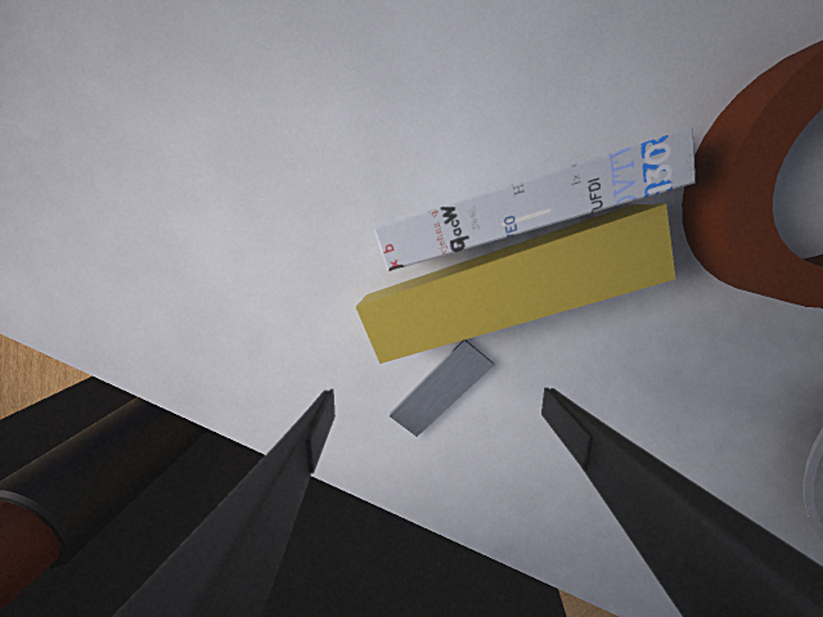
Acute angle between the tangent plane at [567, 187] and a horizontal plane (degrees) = 0
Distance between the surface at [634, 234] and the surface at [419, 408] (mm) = 149
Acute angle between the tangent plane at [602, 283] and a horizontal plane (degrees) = 0
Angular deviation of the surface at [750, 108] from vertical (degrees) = 1
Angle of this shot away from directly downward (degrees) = 19
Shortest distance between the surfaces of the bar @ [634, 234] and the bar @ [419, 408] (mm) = 10
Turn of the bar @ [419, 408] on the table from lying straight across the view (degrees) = 51
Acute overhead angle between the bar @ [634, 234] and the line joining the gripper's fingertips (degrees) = 20
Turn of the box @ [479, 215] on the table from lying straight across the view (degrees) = 17
